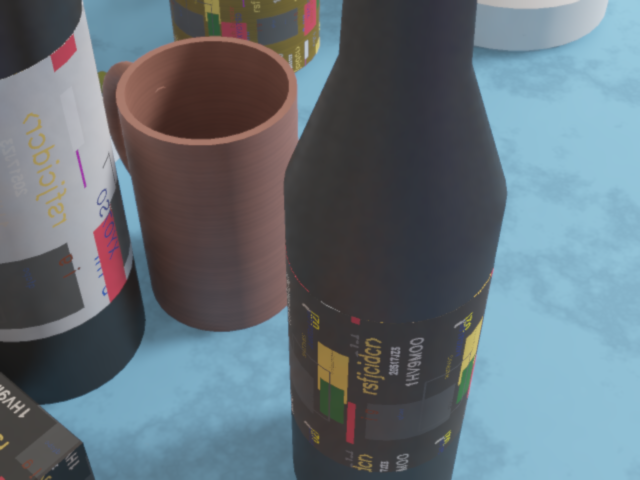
Of the mug seen at (208, 183) and pixel (457, 331), the more remote from the camera is the mug seen at (208, 183).
Looking through the camera, pixel (131, 57) is about 21 inches away.
Pixel (49, 119) lies at roughly 11 inches from the camera.
The estimated depth of pixel (468, 311) from the camera is 10 inches.
From where the picture was taken, pixel (14, 405) is about 13 inches away.
When pixel (270, 198) and pixel (373, 342) are compared by distance to the camera, the closer is pixel (373, 342).
